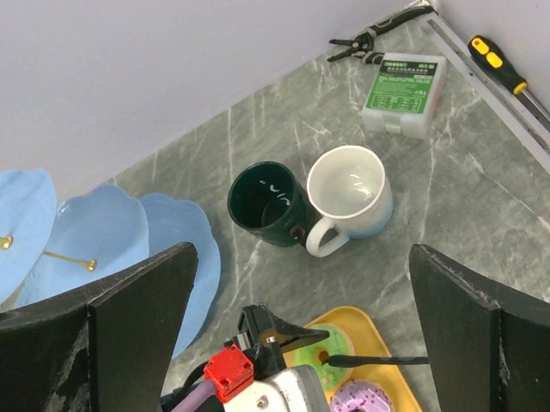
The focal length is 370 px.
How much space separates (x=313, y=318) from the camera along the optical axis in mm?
447

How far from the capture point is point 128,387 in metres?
0.104

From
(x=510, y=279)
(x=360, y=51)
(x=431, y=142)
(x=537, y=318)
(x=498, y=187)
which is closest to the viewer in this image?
(x=537, y=318)

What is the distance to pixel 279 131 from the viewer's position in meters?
0.580

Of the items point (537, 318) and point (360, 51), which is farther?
point (360, 51)

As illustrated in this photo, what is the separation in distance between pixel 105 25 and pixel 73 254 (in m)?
0.295

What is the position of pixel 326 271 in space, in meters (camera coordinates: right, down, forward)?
(0.066, 0.082, 0.462)

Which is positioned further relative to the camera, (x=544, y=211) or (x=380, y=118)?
(x=380, y=118)

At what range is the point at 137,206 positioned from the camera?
47.0 centimetres

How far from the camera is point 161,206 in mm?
605

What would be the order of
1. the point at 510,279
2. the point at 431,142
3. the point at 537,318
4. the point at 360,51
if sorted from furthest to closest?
1. the point at 360,51
2. the point at 431,142
3. the point at 510,279
4. the point at 537,318

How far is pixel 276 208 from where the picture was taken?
0.513m

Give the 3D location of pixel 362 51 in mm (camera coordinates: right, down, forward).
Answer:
(137, -241, 568)

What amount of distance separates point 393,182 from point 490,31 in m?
0.250

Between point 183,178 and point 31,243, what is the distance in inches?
10.69

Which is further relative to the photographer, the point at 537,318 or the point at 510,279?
the point at 510,279

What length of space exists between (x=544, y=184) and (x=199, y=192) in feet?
1.543

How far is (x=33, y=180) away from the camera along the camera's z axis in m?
0.413

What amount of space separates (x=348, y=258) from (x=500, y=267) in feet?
0.562

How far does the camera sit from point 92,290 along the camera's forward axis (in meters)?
0.100

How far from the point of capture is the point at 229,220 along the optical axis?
1.820ft

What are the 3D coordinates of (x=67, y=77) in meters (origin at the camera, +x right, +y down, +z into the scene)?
(-0.282, -0.176, 0.540)

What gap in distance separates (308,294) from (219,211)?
0.633 feet
